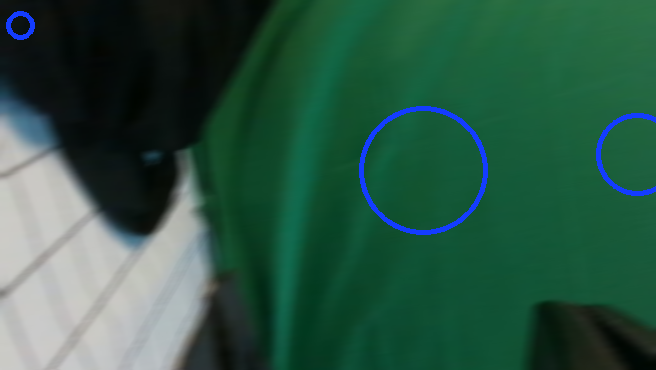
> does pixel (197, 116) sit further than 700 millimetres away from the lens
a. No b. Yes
a.
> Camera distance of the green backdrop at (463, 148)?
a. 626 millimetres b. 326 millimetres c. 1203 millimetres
a.
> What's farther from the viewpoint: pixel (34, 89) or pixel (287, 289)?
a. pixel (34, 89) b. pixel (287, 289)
b.
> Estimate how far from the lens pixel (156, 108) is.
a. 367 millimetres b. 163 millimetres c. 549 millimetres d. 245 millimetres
a.
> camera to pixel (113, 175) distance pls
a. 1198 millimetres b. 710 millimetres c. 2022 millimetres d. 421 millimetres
d.
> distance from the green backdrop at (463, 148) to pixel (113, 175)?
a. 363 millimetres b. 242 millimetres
a.
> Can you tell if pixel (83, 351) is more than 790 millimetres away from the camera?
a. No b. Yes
a.
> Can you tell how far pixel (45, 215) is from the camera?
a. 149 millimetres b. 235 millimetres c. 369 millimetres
c.
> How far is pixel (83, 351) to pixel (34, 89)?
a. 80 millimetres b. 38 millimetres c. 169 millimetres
c.
